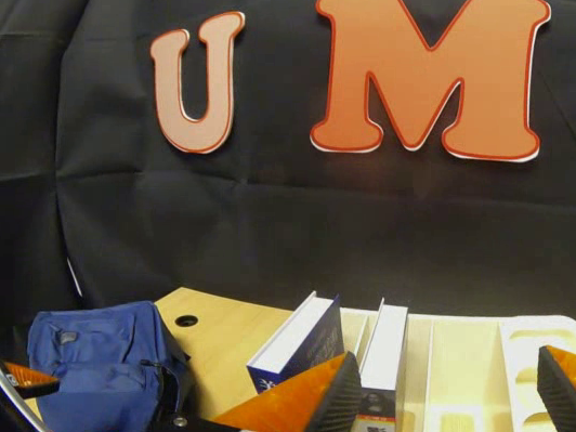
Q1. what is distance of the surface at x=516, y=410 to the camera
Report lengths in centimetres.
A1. 22.1

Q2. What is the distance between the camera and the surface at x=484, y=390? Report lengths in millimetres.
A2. 370

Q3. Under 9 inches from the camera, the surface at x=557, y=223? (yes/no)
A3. no

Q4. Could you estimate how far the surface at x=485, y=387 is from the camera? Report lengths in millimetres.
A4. 369

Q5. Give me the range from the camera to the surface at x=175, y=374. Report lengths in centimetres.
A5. 45.4

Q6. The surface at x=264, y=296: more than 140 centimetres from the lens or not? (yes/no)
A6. no

